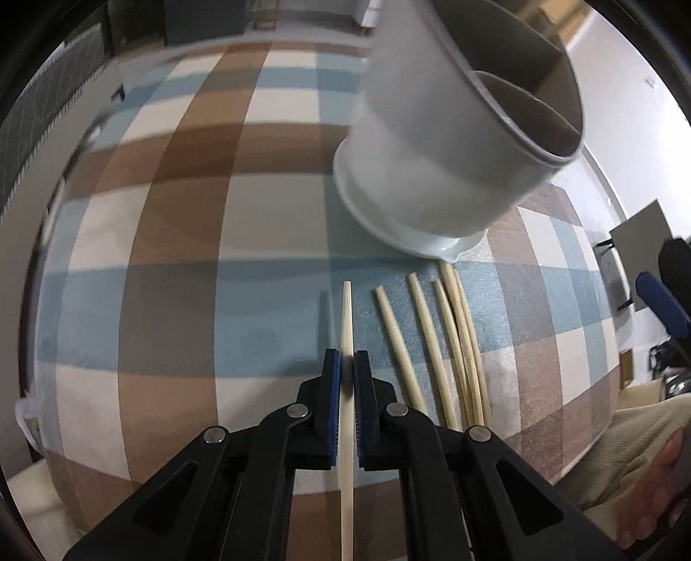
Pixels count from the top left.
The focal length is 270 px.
> How far off is the chopstick at (347, 319) from the spot at (164, 131)? (in cm)
21.9 cm
> Give an estimate of the distance between the spot at (434, 156) and the spot at (146, 302). (in cm)
16.6 cm
